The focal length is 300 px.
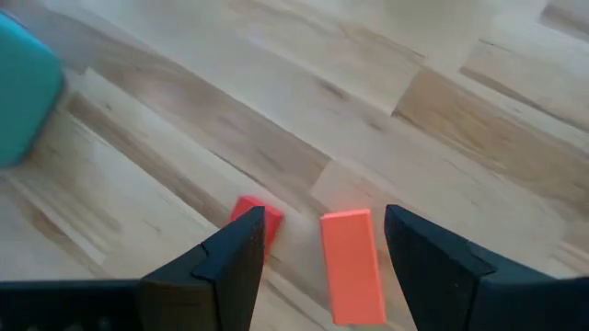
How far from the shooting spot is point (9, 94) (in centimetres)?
22.9

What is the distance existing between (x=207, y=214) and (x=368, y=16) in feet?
0.602

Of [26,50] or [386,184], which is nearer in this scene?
[386,184]

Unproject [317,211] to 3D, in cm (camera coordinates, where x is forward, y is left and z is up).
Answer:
(20.4, -1.1, -3.1)

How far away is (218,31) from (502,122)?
210 millimetres

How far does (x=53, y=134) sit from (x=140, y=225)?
4.96 inches

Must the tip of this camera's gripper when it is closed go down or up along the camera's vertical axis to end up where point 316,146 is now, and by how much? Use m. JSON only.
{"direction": "up", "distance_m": 0.032}

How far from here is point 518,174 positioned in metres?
0.177

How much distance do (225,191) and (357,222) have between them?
10.5 centimetres

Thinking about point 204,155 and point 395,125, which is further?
point 204,155

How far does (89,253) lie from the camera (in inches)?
9.73

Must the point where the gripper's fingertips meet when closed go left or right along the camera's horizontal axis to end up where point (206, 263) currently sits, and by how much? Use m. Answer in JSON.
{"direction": "left", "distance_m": 0.031}

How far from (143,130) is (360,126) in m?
0.175

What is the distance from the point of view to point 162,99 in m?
0.241

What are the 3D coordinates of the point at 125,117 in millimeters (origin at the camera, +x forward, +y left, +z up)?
(249, 147, 41)

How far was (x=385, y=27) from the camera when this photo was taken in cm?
20.2

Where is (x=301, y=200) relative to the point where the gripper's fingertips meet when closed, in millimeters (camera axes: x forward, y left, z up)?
(98, 10, -5)

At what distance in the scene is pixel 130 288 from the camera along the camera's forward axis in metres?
0.035

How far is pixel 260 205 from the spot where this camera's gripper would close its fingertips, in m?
0.104

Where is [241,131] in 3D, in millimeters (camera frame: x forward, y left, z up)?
(222, 44, 26)

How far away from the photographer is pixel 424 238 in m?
0.078

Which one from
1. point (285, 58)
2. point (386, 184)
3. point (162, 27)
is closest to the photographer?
point (386, 184)

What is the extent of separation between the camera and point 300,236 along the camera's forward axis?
20.5 centimetres

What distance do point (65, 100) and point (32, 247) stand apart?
0.135 metres

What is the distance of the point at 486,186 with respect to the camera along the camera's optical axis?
0.180m

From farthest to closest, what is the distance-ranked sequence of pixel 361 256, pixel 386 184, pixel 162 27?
pixel 162 27 → pixel 386 184 → pixel 361 256

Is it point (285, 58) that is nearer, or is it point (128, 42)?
point (285, 58)
